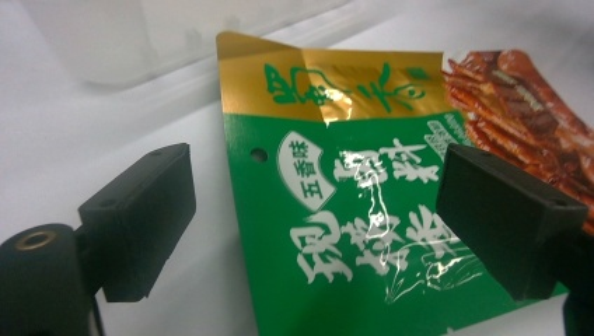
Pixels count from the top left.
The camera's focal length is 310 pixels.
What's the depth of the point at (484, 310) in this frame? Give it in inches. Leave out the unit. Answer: 4.5
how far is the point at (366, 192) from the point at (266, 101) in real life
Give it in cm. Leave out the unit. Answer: 6.6
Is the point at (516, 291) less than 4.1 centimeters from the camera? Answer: no
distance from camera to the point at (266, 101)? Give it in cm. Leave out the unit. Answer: 15.2
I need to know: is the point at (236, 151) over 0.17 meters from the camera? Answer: no
